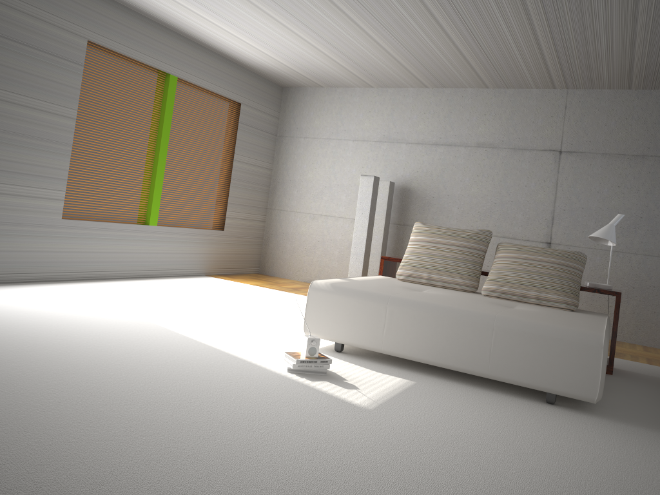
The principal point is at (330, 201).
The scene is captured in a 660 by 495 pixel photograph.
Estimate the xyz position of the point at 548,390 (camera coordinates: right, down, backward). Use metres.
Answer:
(1.41, 1.21, -3.67)

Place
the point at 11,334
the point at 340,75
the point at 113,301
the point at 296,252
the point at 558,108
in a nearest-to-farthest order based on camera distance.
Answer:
the point at 11,334, the point at 113,301, the point at 558,108, the point at 340,75, the point at 296,252

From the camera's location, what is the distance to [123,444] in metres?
2.30

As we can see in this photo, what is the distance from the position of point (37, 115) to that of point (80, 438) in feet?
14.0

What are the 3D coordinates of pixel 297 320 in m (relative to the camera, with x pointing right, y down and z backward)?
(-0.32, 1.16, -5.57)

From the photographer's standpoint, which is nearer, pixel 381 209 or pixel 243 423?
pixel 243 423

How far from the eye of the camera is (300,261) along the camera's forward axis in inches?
359

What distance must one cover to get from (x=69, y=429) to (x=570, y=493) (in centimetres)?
211

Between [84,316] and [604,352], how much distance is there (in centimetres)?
381

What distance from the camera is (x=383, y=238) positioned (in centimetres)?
817

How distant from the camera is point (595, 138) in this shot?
734 centimetres

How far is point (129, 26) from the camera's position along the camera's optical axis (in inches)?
258

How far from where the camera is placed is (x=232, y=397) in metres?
3.05

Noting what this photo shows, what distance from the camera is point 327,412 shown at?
3.01 m

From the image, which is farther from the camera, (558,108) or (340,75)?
(340,75)

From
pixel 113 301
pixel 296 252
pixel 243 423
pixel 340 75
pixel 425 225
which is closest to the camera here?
pixel 243 423

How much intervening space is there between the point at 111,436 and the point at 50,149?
13.9ft

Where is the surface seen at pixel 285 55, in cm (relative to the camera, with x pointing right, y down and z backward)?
(-60, -197, -768)

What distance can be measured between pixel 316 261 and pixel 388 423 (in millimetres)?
6054

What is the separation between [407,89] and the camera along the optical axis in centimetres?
855

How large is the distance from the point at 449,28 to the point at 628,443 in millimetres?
4181

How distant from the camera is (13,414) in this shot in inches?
96.9

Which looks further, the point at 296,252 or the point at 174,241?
the point at 296,252
